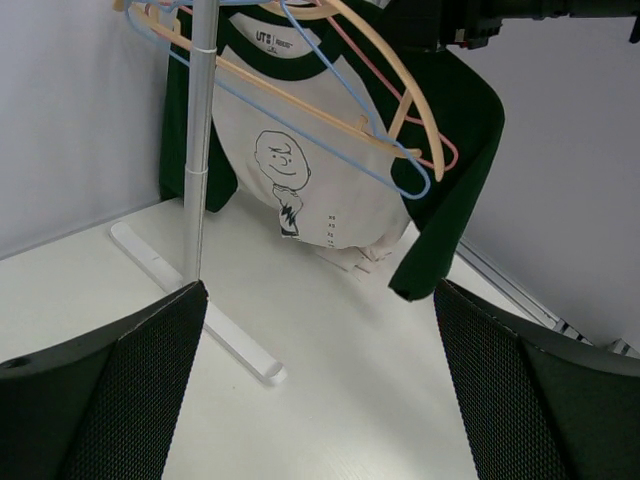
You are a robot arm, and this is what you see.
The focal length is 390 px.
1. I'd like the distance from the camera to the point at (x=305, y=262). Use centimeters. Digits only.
69.0
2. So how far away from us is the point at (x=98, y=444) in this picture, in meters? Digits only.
0.079
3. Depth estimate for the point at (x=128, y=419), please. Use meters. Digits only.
0.091
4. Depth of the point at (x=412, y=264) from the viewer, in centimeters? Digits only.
48.8
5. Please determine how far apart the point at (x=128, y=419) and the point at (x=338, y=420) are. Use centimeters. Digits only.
48.3
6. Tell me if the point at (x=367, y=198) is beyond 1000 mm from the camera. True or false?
False
